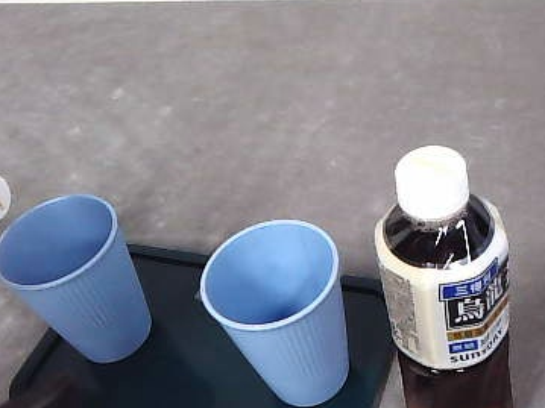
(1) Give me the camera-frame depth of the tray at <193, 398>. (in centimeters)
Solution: It's about 47.3 cm away.
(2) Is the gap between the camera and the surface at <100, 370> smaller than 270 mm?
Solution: no
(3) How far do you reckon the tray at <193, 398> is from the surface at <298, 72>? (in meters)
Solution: Around 0.390 m, point to point.
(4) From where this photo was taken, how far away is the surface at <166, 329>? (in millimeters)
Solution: The depth is 523 mm.
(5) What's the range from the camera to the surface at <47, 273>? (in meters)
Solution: Estimated at 0.499 m.
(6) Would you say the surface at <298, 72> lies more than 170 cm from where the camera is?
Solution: no
